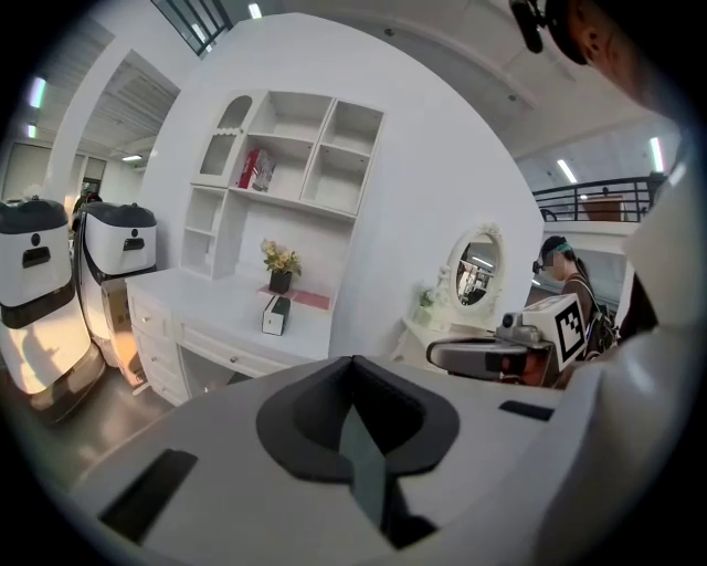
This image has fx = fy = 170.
The distance from the camera to point 489,339 comes out to 156 millimeters.
From the lens, point 409,345 is about 1006 millimeters away.
The distance from point 436,350 to point 250,268 is 1173 millimeters.
In this photo, of point 443,191 and point 436,350, the one closer to the camera is point 436,350.
